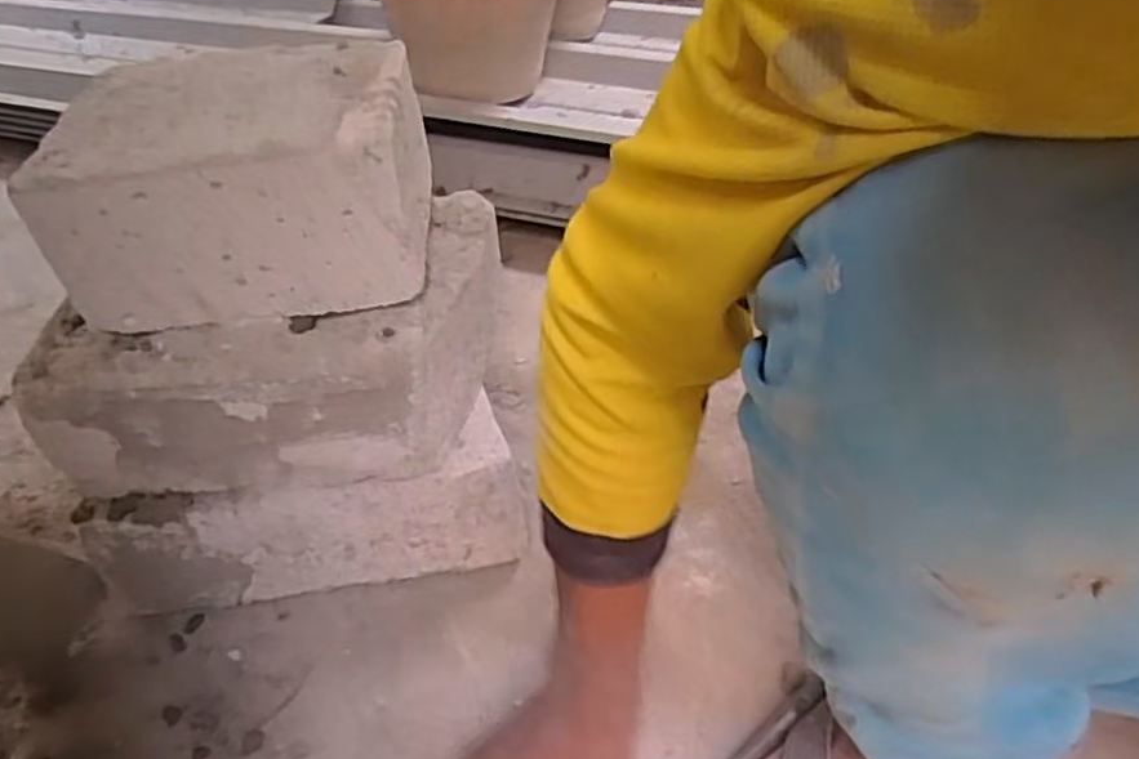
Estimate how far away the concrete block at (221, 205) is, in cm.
50.6
